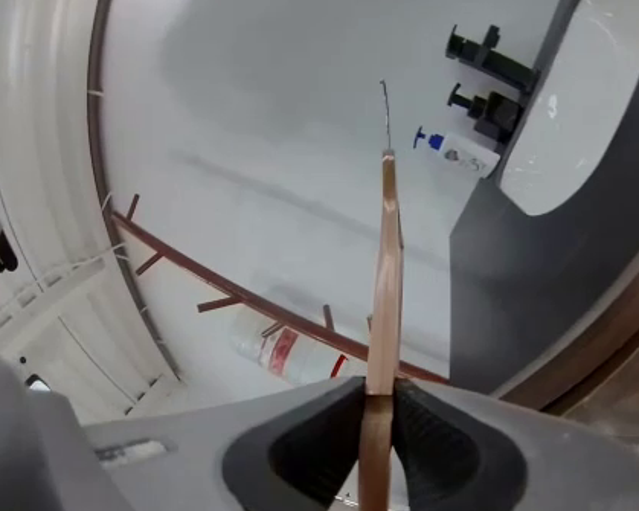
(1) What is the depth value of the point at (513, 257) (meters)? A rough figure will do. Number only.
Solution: 0.19
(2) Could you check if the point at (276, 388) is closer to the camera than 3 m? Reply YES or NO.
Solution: YES
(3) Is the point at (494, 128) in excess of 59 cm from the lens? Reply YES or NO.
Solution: NO
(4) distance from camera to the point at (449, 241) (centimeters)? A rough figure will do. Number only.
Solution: 53
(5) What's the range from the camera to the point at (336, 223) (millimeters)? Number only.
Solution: 675
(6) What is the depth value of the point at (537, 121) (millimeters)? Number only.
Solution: 216
